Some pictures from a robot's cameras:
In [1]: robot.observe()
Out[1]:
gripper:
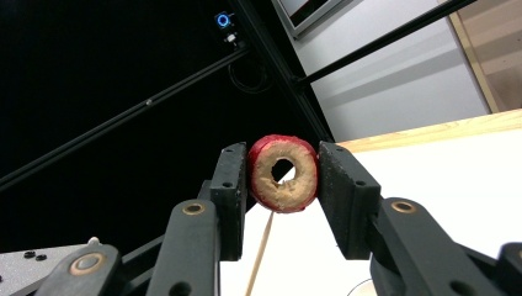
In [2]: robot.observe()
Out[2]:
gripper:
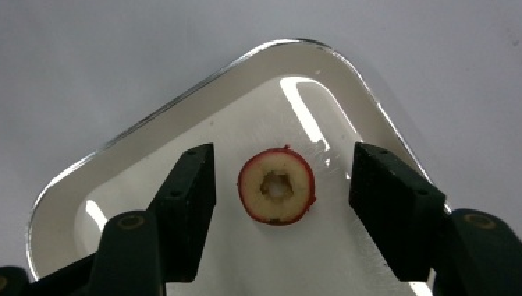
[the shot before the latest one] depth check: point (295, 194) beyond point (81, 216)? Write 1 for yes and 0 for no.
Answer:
0
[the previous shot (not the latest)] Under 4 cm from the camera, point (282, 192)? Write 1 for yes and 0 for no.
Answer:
0
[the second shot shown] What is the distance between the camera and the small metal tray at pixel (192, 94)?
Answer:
11.9 cm
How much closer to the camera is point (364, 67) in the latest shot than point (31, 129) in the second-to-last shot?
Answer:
84.7 cm
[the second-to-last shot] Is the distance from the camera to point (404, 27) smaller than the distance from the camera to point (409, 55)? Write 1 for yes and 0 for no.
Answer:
1
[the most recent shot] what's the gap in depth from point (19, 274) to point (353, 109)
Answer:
7.0 cm
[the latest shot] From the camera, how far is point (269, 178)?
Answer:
11.4 cm
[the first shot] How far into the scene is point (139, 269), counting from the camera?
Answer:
6.0 cm
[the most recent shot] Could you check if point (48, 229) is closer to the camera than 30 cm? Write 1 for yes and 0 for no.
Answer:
1
